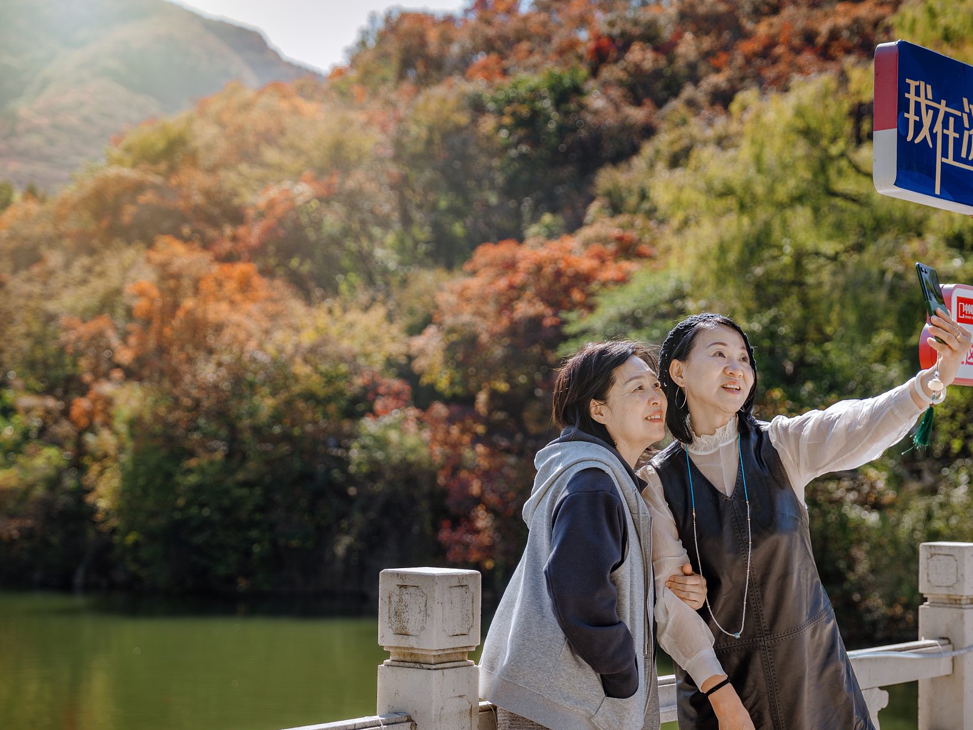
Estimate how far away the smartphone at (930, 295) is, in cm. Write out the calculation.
Edges: (916, 262), (929, 321)
True span parallel to the image plane ≈ 11.4 cm
Span in pixels = √((929 − 916)² + (321 − 262)²) = 60 px
Focal length ≈ 1960 px
Depth = focal length × true span / span in pixels = 1960 × 11.4 / 60 = 372.4 cm
